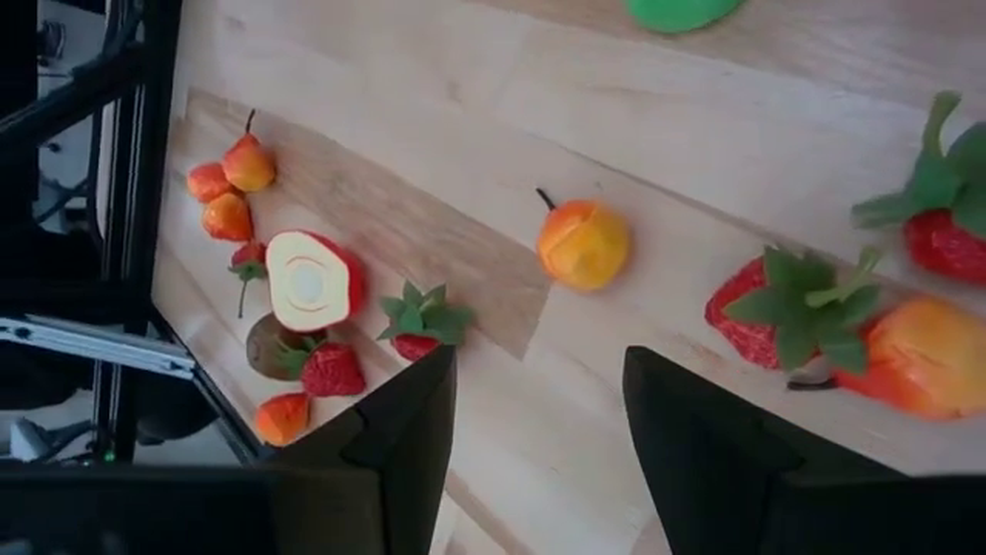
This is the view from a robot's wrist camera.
Imagine looking back at the camera from the far side of the scene. Would the red half apple be on your right or left compared to the orange-yellow fruit located at (583, 241)?
A: right B: left
A
If the red half apple had been mistakenly moved to exactly where the orange-yellow fruit located at (583, 241) is, which way would it need to go back in the image, left or right?
A: right B: left
B
